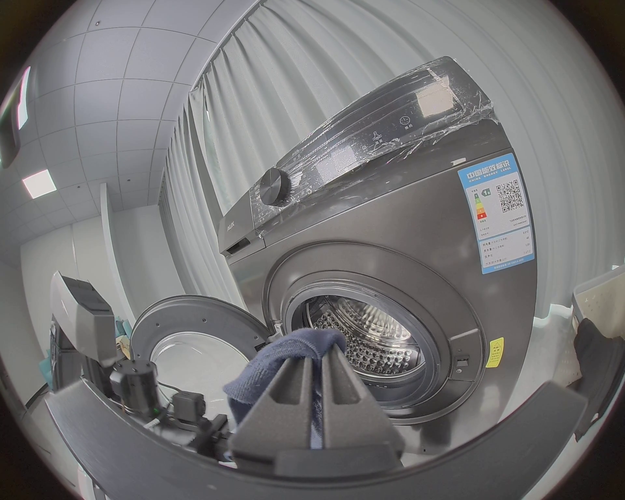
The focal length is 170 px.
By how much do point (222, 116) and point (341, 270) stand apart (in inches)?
67.71

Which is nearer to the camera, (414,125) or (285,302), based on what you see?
(414,125)

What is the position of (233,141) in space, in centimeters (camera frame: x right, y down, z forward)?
(-63.6, -86.7, 113.3)

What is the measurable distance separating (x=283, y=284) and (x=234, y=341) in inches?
7.70

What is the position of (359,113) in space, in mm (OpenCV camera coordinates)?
(54, -161, 163)

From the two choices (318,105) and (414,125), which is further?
(318,105)

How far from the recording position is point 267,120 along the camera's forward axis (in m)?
0.901

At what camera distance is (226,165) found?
3.991ft

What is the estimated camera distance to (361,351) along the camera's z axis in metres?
0.512

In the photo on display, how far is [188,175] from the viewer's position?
1.565 meters

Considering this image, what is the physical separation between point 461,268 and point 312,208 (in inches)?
7.85

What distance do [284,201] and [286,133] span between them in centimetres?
86.1

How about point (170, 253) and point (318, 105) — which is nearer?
point (318, 105)

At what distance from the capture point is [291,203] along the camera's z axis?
24.3 cm

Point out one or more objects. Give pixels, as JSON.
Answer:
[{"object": "ceiling lamp", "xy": [39, 184]}, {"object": "tiled ceiling", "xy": [118, 77]}]

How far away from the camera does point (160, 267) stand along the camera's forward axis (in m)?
3.018

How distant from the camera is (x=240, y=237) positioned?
0.352 metres

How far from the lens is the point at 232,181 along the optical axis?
47.99 inches
